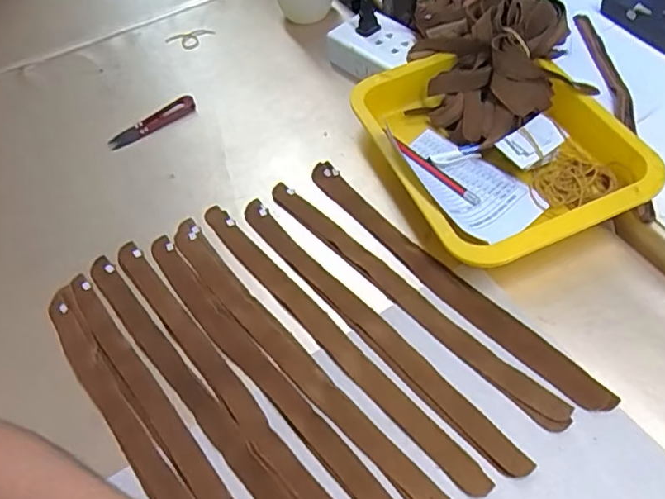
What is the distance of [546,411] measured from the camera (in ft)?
1.229

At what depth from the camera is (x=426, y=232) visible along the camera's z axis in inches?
19.15

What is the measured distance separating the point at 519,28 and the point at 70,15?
0.667 m

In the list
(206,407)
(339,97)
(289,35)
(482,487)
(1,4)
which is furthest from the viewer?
(1,4)

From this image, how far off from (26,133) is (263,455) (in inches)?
19.11

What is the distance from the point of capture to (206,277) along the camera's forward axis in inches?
18.68

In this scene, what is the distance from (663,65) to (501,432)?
0.431 m

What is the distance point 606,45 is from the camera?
0.594 m

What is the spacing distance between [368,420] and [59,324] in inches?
10.48

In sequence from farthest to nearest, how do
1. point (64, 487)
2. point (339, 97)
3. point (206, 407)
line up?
point (339, 97), point (206, 407), point (64, 487)

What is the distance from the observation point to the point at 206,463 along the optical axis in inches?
14.85

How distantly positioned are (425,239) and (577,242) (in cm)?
12.8

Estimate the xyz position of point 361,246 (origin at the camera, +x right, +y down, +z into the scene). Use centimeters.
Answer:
(2.6, -0.2, 48.7)

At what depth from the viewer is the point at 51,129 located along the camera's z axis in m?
0.642

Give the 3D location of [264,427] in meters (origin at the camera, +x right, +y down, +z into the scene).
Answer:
(-0.047, 0.124, 0.392)

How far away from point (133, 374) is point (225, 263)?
11.5cm

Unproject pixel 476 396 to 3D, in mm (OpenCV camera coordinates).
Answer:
(102, 104, 389)

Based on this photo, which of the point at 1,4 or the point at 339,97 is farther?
the point at 1,4

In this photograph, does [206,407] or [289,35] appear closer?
[206,407]

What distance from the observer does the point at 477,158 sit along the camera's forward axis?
20.45 inches

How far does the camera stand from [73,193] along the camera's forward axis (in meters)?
0.581

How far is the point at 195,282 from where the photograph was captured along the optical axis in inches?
18.69

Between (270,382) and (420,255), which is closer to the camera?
(270,382)
